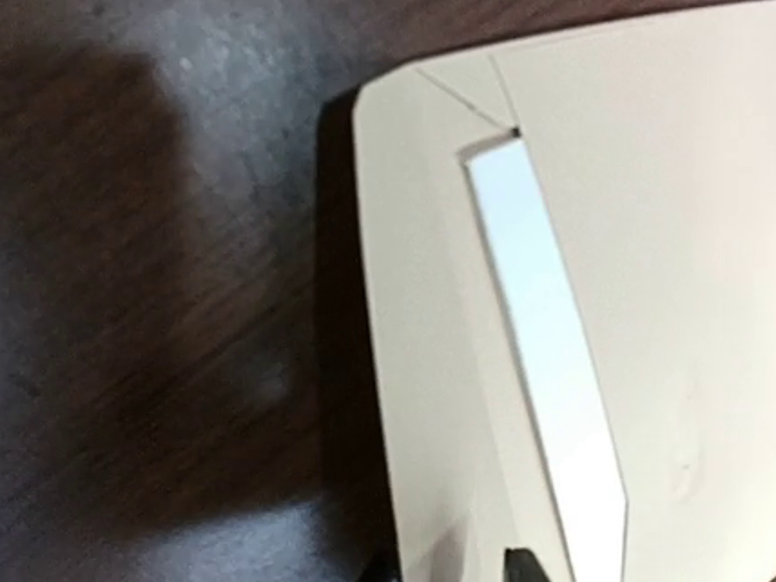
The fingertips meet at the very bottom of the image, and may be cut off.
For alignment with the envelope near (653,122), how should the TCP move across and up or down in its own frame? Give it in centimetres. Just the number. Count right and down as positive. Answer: +4.2, -6.2
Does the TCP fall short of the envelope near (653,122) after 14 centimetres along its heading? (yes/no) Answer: No.
